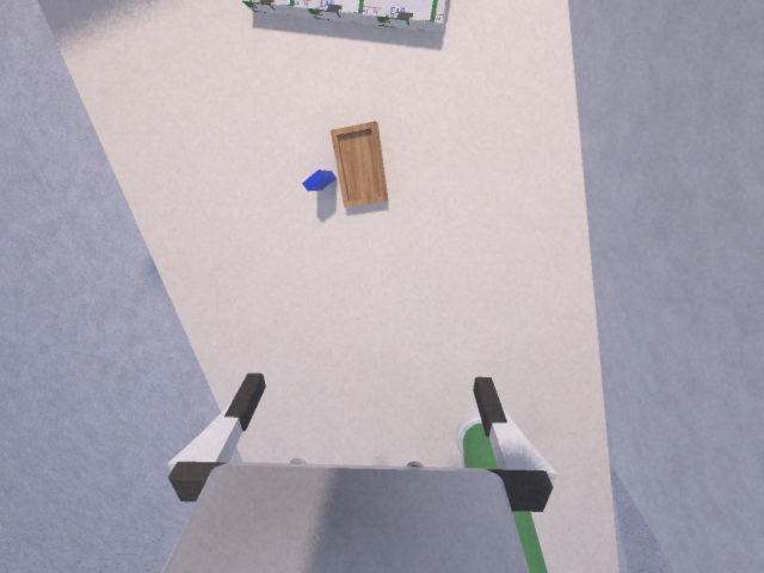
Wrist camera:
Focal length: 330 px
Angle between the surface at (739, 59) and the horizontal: 90°
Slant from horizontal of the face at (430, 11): 0°
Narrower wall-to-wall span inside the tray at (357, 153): 4.5 centimetres
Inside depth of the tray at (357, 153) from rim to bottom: 0.8 centimetres
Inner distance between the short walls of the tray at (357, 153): 8.1 centimetres
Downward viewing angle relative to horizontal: 70°
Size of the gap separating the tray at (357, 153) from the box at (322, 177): 0.6 centimetres
